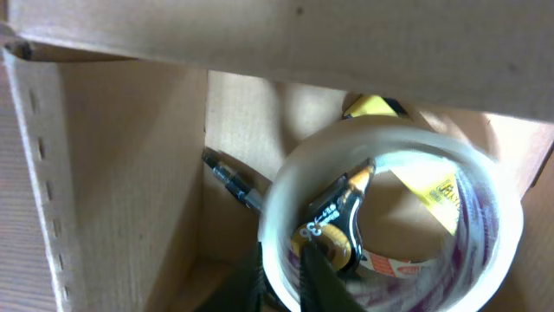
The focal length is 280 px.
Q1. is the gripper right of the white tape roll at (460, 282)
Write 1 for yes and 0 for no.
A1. 0

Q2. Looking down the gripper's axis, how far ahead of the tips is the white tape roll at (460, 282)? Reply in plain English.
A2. The remaining forward travel before the fingers are even with the white tape roll at (460, 282) is 2.6cm.

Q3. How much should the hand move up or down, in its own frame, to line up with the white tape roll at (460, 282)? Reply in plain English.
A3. The TCP, moving up or down in the gripper frame to center on the white tape roll at (460, 282), needs to go 4.4cm down.

